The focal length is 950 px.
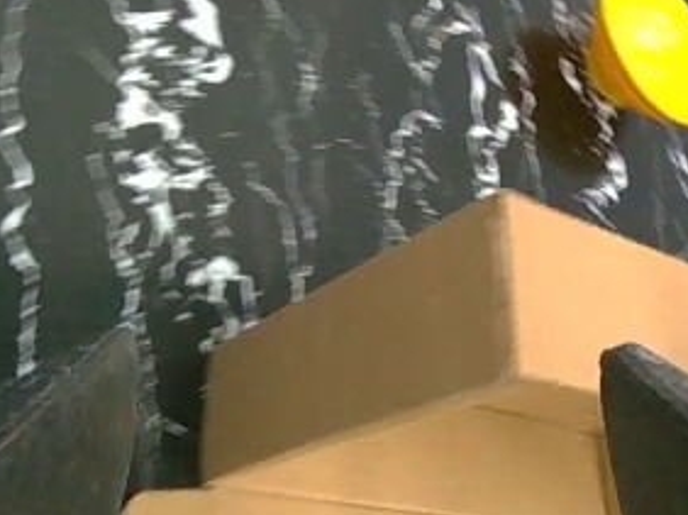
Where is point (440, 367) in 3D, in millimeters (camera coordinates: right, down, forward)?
(30, 33, 289)

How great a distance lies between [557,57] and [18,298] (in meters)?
0.430

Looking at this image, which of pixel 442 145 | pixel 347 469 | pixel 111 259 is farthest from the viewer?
pixel 442 145

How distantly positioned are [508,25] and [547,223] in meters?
0.378

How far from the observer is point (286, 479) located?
423mm

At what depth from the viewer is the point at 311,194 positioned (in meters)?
0.487

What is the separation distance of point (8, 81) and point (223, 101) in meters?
0.106

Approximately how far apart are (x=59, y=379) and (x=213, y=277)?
1.037ft

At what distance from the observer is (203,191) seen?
1.471ft

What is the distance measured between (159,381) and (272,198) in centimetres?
11.4

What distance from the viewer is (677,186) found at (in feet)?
2.311

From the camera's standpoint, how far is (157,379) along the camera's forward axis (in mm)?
404

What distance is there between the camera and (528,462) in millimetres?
516

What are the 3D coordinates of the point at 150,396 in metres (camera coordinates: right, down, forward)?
(-0.080, 0.057, 0.398)

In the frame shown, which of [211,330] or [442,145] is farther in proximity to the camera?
[442,145]

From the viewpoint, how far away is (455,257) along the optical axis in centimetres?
29.7

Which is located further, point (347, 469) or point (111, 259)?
point (347, 469)

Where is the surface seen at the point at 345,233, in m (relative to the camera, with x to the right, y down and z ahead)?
(0.001, -0.013, 0.492)

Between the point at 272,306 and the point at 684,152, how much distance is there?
42.2 cm

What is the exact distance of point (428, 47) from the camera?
582mm

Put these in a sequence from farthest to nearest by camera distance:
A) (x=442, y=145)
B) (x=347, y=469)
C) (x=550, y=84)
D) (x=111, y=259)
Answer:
(x=550, y=84)
(x=442, y=145)
(x=347, y=469)
(x=111, y=259)

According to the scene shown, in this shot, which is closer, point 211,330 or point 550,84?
point 211,330

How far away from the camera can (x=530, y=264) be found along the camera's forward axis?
11.26 inches
